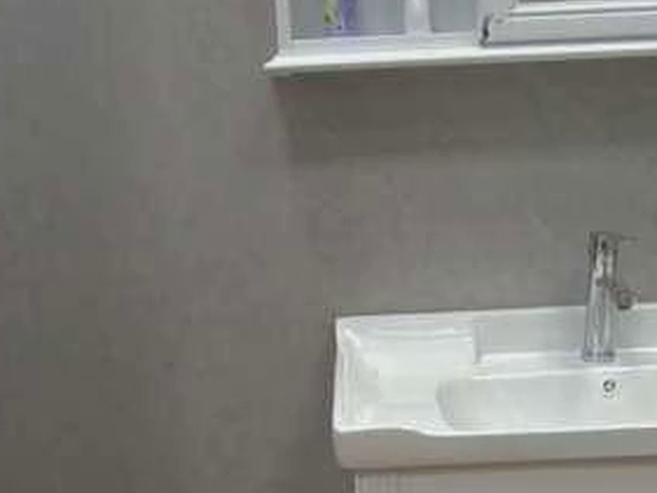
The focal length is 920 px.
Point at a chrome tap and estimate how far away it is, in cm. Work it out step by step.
Pixel: (609, 297)
Endpoints: (605, 359), (613, 234)
Apparent size = √((613 - 605)² + (359 - 234)²) = 125 px
Physical size ≈ 19.0 cm
Depth = focal length · physical size / apparent size = 920 · 19.0 / 125 = 139.8 cm
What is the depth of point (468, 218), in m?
1.412
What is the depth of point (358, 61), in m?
1.233
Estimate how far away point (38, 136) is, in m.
1.379
